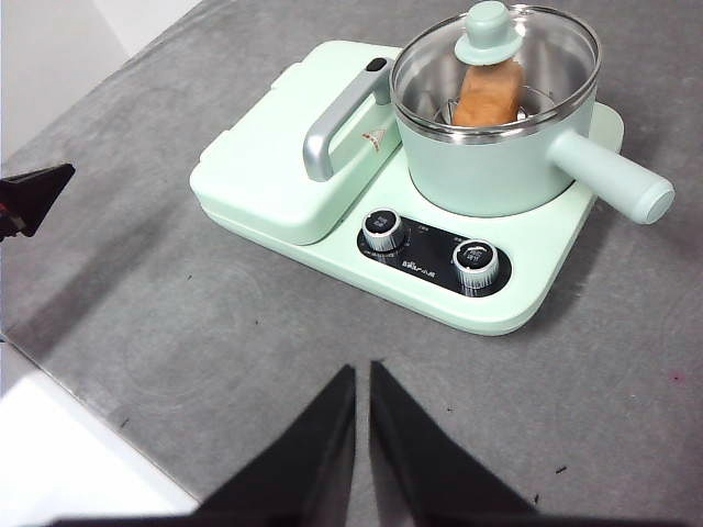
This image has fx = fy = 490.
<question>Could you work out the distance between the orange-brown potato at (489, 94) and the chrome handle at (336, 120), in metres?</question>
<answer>0.129 meters.</answer>
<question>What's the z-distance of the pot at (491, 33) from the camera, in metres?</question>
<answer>0.356 meters.</answer>
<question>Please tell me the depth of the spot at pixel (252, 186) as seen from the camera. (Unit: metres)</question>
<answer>0.463 meters.</answer>
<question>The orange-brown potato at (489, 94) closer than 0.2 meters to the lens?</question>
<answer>No.</answer>
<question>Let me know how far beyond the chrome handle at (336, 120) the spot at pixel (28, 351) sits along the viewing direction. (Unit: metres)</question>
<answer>0.097 meters.</answer>
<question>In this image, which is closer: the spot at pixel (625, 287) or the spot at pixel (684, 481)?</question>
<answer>The spot at pixel (684, 481).</answer>
